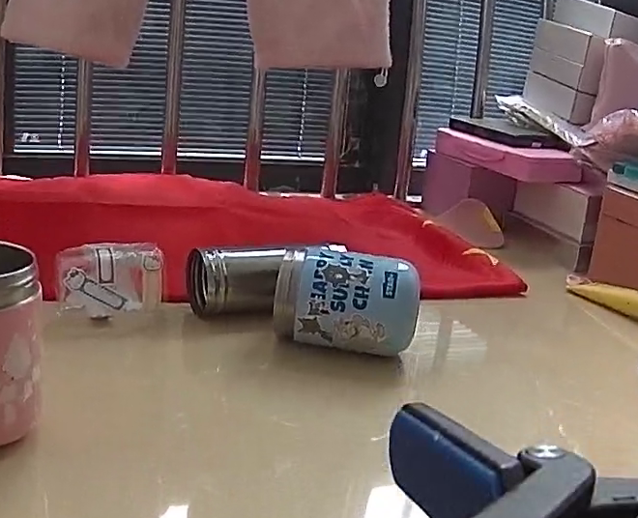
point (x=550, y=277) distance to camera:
92.8 cm
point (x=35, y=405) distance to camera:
42.6 cm
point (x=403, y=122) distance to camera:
121.5 cm
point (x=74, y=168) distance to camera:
103.8 cm
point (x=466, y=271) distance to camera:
88.4 cm
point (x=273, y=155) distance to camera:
121.7 cm
